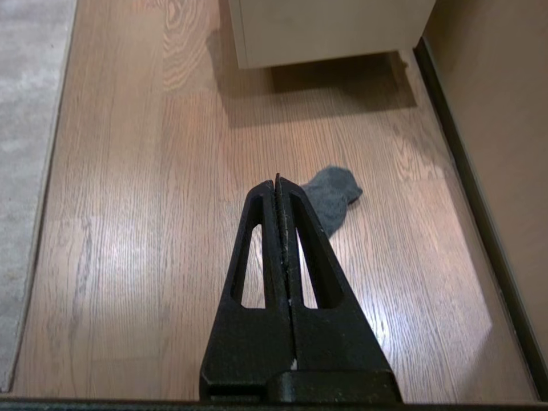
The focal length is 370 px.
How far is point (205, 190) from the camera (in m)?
0.801
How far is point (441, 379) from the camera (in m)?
0.619
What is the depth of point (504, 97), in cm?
61.4
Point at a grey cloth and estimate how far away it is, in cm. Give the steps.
Position in the image: (334, 190)
Opposite edges: (320, 171), (345, 215)
Span in the image = √((345 - 320)² + (215 - 171)²) = 51 px
Physical span ≈ 10.0 cm
Depth = focal length × physical span / span in the image = 370 × 10.0 / 51 = 72.5 cm
